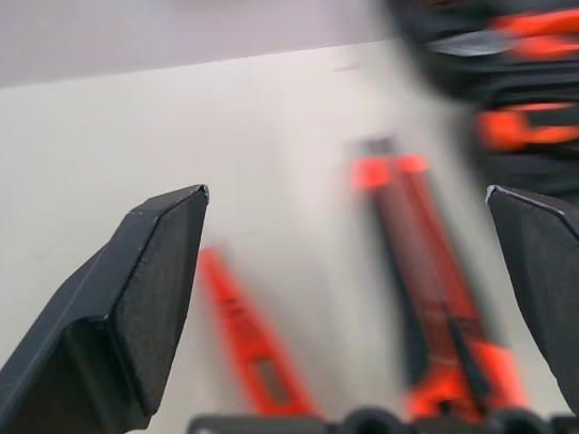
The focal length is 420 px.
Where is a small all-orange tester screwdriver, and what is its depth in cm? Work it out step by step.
Pixel: (243, 338)
Edge pixels: (224, 349), (266, 326)
Size in pixels = sqrt((266 - 224)^2 + (349 - 326)^2) = 48 px
True size ≈ 1.6 cm
Distance from the camera = focal length * true size / size in pixels = 420 * 1.6 / 48 = 14.0 cm
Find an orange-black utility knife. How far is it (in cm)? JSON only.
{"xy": [422, 283], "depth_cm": 16.4}
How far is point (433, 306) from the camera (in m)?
0.16
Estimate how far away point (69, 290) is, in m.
0.06
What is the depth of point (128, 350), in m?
0.06
